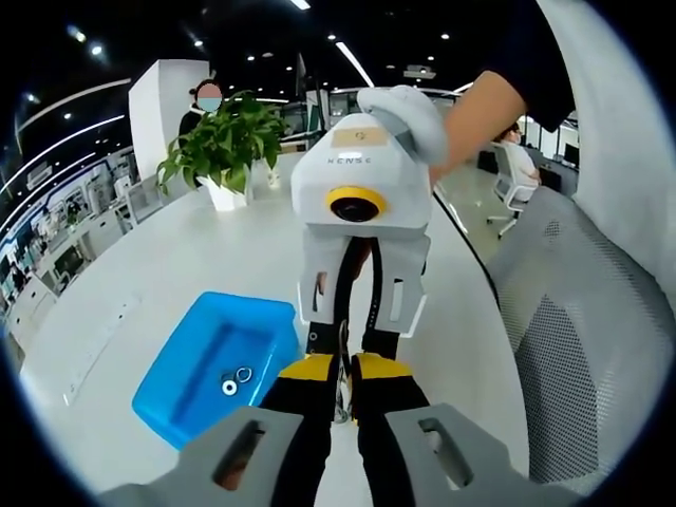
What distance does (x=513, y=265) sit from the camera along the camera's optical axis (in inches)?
9.71

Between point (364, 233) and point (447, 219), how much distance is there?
1.252 feet

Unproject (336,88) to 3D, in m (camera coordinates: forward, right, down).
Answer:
(4.601, -0.155, -4.315)

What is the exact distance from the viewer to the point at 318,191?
3.79 inches

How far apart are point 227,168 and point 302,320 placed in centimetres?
50.7

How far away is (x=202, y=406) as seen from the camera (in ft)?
0.488

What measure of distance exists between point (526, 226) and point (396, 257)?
0.800ft

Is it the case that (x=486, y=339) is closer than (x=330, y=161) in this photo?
No

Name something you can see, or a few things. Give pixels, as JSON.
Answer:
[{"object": "tweezers", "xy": [340, 396]}]

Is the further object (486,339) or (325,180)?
(486,339)

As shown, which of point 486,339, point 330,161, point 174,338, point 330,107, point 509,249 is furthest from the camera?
point 330,107

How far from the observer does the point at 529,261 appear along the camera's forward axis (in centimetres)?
21.8

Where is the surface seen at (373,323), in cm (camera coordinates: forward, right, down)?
(12.9, 1.9, 4.1)

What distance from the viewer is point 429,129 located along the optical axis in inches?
3.41

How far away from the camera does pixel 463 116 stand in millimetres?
164

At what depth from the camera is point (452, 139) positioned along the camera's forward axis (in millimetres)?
172

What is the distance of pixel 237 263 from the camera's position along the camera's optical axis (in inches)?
14.24

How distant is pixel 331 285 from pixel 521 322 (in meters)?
0.249
